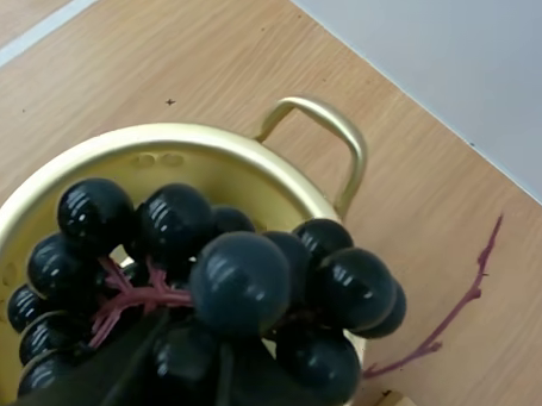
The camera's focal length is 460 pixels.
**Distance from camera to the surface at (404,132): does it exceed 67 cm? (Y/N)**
N

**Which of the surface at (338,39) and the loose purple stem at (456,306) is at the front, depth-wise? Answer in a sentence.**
Between the surface at (338,39) and the loose purple stem at (456,306), the one that comes first in depth is the loose purple stem at (456,306).

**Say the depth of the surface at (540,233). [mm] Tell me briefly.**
The surface at (540,233) is at a depth of 283 mm.

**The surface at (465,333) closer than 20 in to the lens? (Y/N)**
Y

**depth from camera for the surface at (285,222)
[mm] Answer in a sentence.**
In this image, the depth of the surface at (285,222) is roughly 215 mm.

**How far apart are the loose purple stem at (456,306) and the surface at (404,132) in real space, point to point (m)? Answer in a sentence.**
A string stretched from the loose purple stem at (456,306) to the surface at (404,132) would measure 0.112 m.

